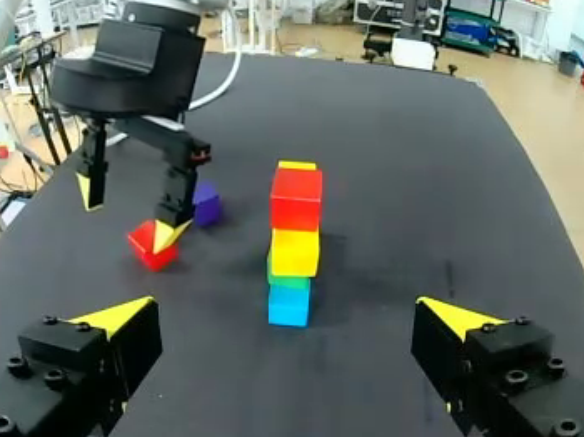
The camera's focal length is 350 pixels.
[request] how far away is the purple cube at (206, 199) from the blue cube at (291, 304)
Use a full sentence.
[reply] The Euclidean distance from the blue cube at (291, 304) to the purple cube at (206, 199) measures 14.0 centimetres.
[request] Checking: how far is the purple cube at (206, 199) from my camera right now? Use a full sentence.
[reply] The estimated depth of the purple cube at (206, 199) from the camera is 33.7 centimetres.
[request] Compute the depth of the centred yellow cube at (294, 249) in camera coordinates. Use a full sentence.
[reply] The distance between the lens and the centred yellow cube at (294, 249) is 22.7 centimetres.
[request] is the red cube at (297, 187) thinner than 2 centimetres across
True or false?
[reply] False
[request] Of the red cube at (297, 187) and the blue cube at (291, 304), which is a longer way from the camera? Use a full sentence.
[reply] Given the red cube at (297, 187) and the blue cube at (291, 304), the farther one from the lens is the blue cube.
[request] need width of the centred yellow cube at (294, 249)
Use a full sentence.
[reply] A gripper closing on the centred yellow cube at (294, 249) needs an opening of about 3.2 centimetres.
